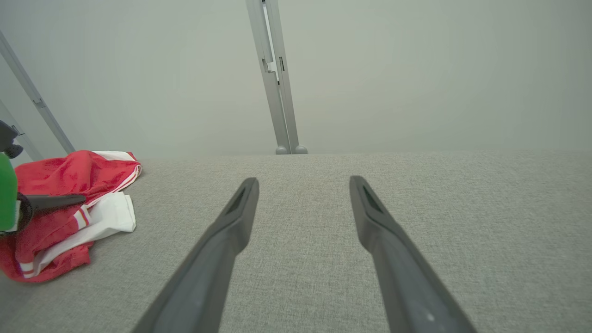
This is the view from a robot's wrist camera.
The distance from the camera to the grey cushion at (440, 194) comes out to twenty-six centimetres.
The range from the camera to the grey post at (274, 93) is sixty-six centimetres.
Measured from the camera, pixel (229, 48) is sixty-two centimetres away.
